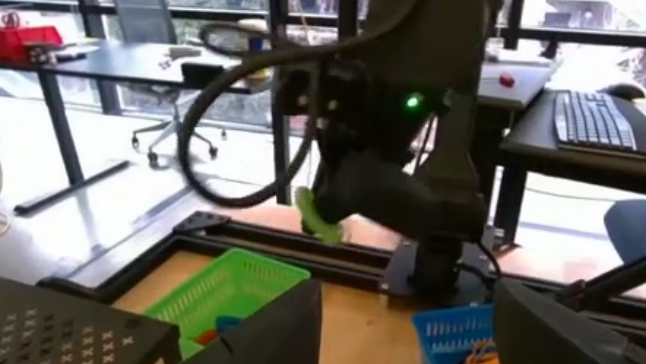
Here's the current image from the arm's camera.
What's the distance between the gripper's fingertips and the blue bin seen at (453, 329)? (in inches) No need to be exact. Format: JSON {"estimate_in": 16}
